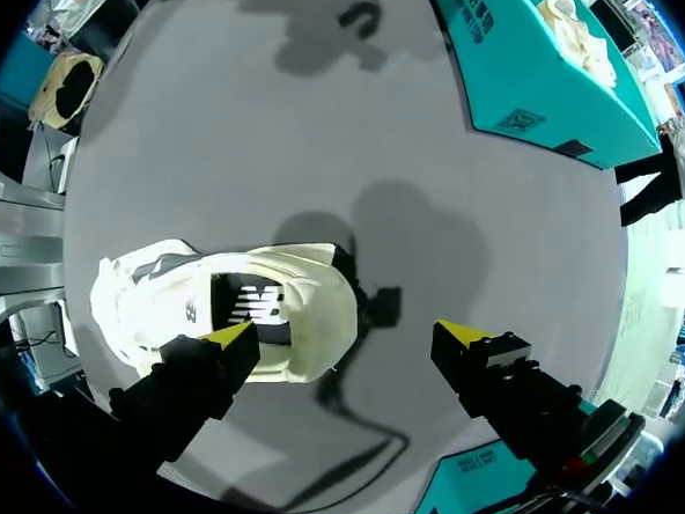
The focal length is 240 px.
The spot at (201, 250) is how far from the spot at (238, 53)?
(A) 10.3cm (B) 15.5cm (C) 23.4cm
(C)
Depth to the spot at (238, 53), please.
(A) 38.0cm (B) 19.7cm (C) 10.2cm (D) 5.3cm
(B)
What depth does the camera see the spot at (361, 206) at?
(A) 20.7cm (B) 11.7cm
(A)
Checking: how far is the spot at (306, 413) from my camera right now?
(A) 21.5cm (B) 13.1cm
(A)
